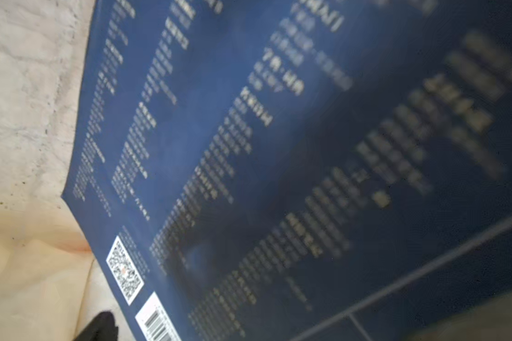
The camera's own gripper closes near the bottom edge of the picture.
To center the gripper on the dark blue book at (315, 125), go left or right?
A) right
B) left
A

